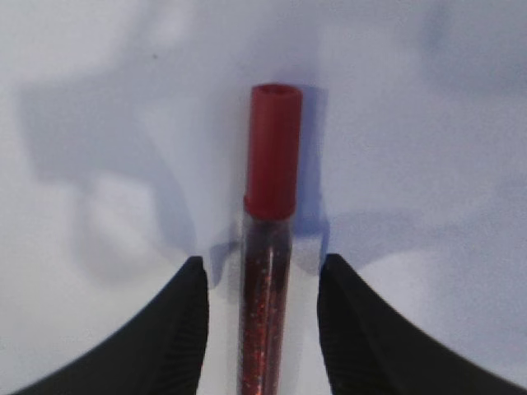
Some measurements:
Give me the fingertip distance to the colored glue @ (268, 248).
Close to 0.013m.
